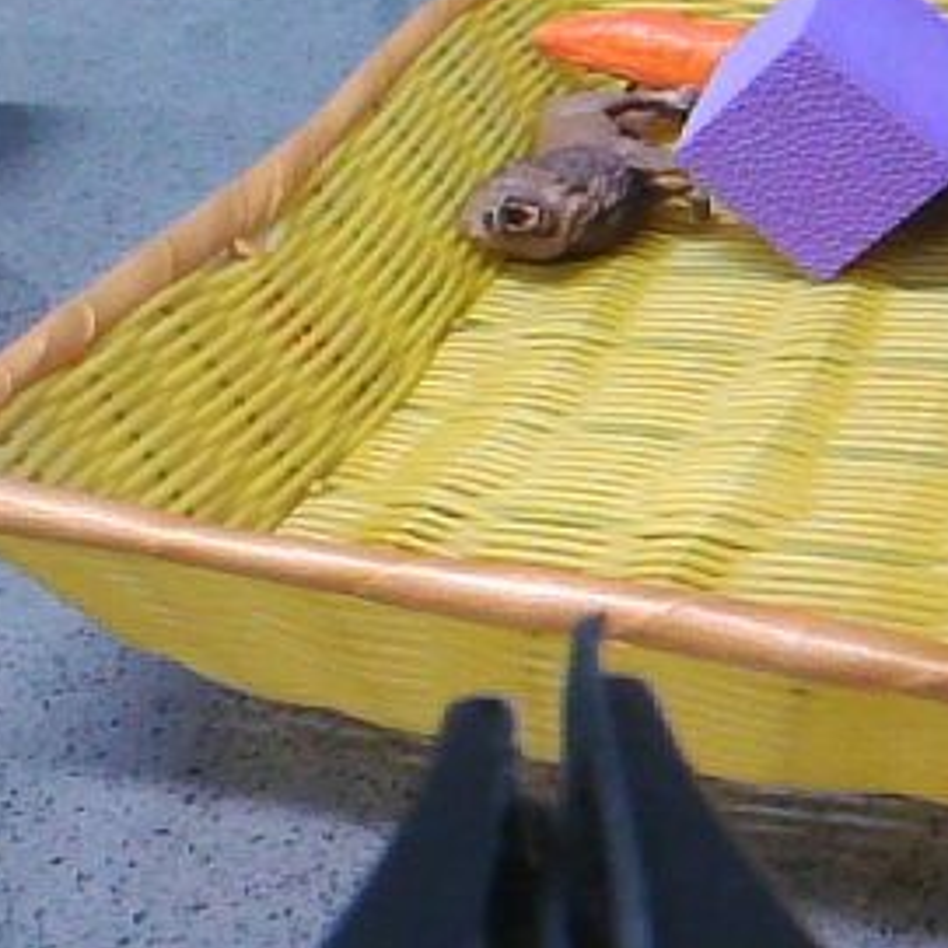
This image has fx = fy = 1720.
In terms of distance to the camera, between the orange carrot-like toy and the purple wedge sponge the larger belongs to the orange carrot-like toy.
Measured across, the purple wedge sponge comes to 79 millimetres.
The actual distance between the orange carrot-like toy at <659, 50> and the yellow woven plastic basket at <334, 453> is close to 196 millimetres.
The distance between the camera and the yellow woven plastic basket comes out to 438 millimetres.
